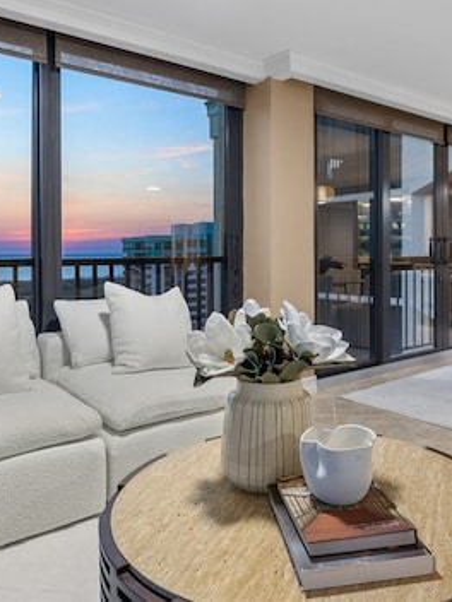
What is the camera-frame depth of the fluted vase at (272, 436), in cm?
142.0
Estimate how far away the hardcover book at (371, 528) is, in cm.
107.5
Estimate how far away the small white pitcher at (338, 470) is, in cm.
124.4
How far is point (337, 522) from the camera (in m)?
1.151
